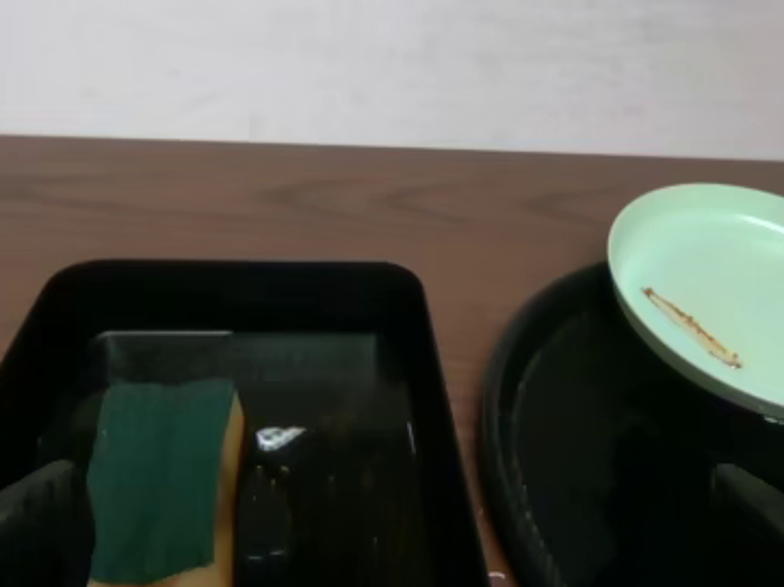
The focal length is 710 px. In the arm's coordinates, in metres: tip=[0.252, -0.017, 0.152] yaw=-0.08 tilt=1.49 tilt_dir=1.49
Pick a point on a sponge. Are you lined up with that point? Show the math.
Sponge: pixel (163, 497)
Going straight down, the gripper lands: below the picture
Offset right in the picture ≈ -0.073 m
Offset up in the picture ≈ 0.108 m
Picture right, in the arm's axes = (cos(yaw), sin(yaw)) = (cos(-0.08), sin(-0.08)) = (0.997, -0.080)
Picture up, in the arm's axes = (-sin(yaw), cos(yaw)) = (0.080, 0.997)
Move = offset right × picture right + offset up × picture up = -0.073 × (0.997, -0.080) + 0.108 × (0.080, 0.997) = (-0.064, 0.114) m
Goal = tip + move = (0.252, -0.017) + (-0.064, 0.114) = (0.188, 0.097) m
Length of the move = √((-0.064)² + 0.114²) = 0.131 m
Lined up (within 0.02 m)? 0.131 ≥ 0.02, so no
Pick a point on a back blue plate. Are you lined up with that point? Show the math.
Back blue plate: pixel (778, 302)
Going straight down, the gripper lands: below the picture
Offset right in the picture ≈ 0.238 m
Offset up in the picture ≈ 0.276 m
Picture right, in the arm's axes = (cos(yaw), sin(yaw)) = (cos(-0.08), sin(-0.08)) = (0.997, -0.080)
Picture up, in the arm's axes = (-sin(yaw), cos(yaw)) = (0.080, 0.997)
Move = offset right × picture right + offset up × picture up = 0.238 × (0.997, -0.080) + 0.276 × (0.080, 0.997) = (0.259, 0.256) m
Goal = tip + move = (0.252, -0.017) + (0.259, 0.256) = (0.511, 0.239) m
Length of the move = √(0.259² + 0.256²) = 0.364 m
Lined up (within 0.02 m)? 0.364 ≥ 0.02, so no
